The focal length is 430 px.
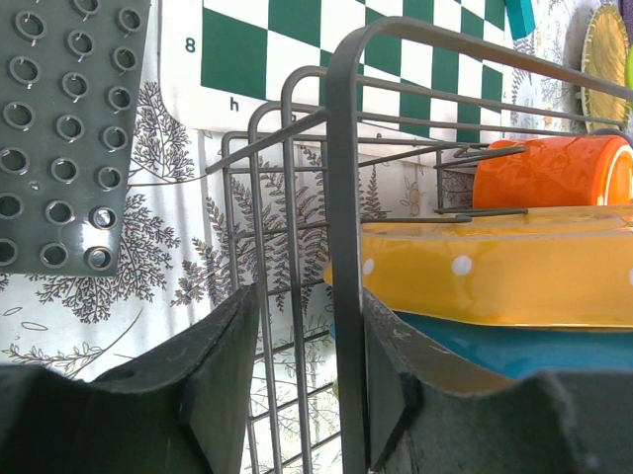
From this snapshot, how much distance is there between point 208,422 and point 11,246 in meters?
0.118

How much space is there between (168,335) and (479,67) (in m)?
0.327

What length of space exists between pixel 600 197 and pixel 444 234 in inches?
6.96

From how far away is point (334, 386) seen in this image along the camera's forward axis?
273mm

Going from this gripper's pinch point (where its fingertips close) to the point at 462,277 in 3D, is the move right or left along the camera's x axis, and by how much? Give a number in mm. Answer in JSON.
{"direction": "right", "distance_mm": 53}

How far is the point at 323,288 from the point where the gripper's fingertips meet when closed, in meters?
0.112

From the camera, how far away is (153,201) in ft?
0.624

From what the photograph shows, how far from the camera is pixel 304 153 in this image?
24.4 cm

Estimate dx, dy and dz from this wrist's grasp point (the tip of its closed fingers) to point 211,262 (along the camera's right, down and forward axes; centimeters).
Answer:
(-4.8, -0.8, 6.2)

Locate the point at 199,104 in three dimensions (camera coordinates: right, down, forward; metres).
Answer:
(-0.056, -0.063, 0.200)

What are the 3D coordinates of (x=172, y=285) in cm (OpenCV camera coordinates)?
(-6.8, 2.3, 19.8)

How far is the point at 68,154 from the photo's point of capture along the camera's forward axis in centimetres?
15.8

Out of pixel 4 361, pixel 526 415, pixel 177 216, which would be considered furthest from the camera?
pixel 177 216

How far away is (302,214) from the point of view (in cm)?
24.5

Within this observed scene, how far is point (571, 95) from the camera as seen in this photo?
19.74 inches

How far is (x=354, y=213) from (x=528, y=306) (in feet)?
0.203

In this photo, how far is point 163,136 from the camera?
0.191 m

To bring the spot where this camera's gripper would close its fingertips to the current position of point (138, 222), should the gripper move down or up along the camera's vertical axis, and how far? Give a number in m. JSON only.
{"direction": "up", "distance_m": 0.027}

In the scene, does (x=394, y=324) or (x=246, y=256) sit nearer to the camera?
(x=394, y=324)

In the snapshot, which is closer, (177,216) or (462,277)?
(462,277)

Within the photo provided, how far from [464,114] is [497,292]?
0.258 metres

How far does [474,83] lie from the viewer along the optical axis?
0.359 metres

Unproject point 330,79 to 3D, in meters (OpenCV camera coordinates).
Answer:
(0.004, -0.043, 0.116)

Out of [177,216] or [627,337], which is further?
[177,216]

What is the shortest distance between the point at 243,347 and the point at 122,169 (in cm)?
10.2

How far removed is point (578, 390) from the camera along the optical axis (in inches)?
1.29

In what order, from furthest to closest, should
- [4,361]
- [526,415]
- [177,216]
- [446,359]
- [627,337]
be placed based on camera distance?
[177,216] → [4,361] → [627,337] → [446,359] → [526,415]
